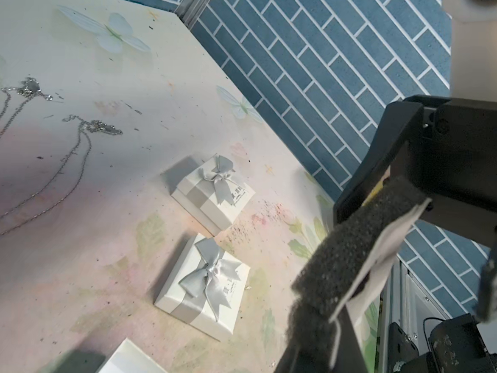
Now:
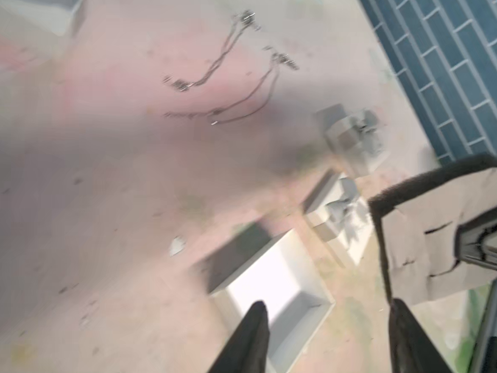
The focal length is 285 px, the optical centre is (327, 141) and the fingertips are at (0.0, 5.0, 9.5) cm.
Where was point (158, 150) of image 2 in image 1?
out of view
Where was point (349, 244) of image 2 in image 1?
[218, 313]
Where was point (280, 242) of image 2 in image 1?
[113, 361]
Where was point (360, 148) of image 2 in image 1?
[214, 200]
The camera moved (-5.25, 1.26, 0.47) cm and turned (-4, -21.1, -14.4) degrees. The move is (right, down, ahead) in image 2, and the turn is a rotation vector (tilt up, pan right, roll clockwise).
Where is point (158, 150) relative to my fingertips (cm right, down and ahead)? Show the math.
Same point in image 1: out of view, so can't triangulate
Depth ~ 22.2 cm
Right of the camera = (x - centre x) * depth / focal length = (158 - 327) * 22.2 / 285 = -13.2 cm
Down from the camera = (y - centre y) * depth / focal length = (150 - 141) * 22.2 / 285 = 0.7 cm
Offset = (right, down, depth) - fingertips = (-13.2, 0.7, 22.2) - (0.0, 5.0, 9.5) = (-13.2, -4.3, 12.7) cm
Would the fingertips close on that exact spot? no
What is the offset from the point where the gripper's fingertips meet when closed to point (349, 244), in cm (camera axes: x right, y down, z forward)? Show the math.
Same point in image 1: (218, 313)
Lens distortion: small
Corrected for the turn = (218, 313) rotated by (4, 21.1, 14.4) degrees = (297, 258)
Parallax in x = 297 - 349 = -52 px
Pixels from centre = 297 - 327 = -30 px
Depth = (focal length * move right - pixels from centre * move ahead) / parallax = (285 * (-5.25) - (-30) * 0.47) / (-52) = (-1496.25 - (-14.1)) / (-52) = -1482.15 / (-52) = 28.5 cm
Right of the camera ~ 2.2 cm
Down from the camera ~ 9.6 cm
Offset = (right, down, depth) - fingertips = (2.2, 9.6, 28.5) - (0.0, 5.0, 9.5) = (2.2, 4.6, 19.0) cm
Would the fingertips close on that exact spot? no
